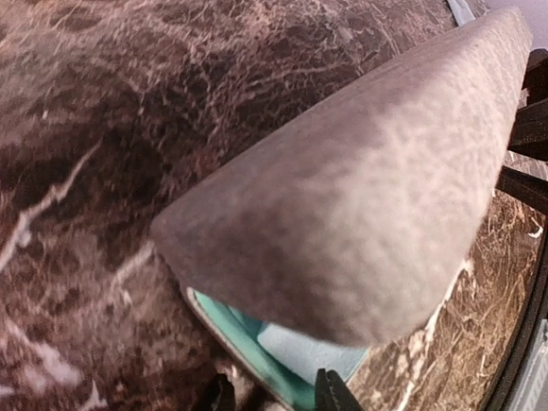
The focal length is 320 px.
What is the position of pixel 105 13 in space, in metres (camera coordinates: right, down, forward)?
(-0.064, -0.074, 0.098)

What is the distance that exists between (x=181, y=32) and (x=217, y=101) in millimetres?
34

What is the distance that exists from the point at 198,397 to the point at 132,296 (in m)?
0.04

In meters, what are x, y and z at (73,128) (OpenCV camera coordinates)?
(-0.063, -0.025, 0.087)

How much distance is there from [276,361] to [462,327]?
4.96 inches

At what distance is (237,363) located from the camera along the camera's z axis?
0.10 metres

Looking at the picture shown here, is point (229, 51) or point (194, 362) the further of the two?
point (229, 51)

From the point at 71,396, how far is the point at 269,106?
0.12 metres

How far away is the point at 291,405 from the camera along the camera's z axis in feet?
0.32

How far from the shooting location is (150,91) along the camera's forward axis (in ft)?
0.33

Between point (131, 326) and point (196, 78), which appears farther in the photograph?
point (196, 78)

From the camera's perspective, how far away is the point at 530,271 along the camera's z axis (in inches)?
8.92

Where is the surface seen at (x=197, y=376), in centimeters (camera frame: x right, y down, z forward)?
(-2.4, 5.4, 9.1)

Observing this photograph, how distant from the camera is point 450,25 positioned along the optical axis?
0.790ft

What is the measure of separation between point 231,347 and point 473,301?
0.512 ft

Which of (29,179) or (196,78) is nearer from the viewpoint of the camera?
(29,179)

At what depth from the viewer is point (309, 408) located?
9.7cm

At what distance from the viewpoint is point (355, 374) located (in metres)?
0.12

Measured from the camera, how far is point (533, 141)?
0.11m

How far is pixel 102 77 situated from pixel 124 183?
39 mm

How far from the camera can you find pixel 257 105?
0.397 ft
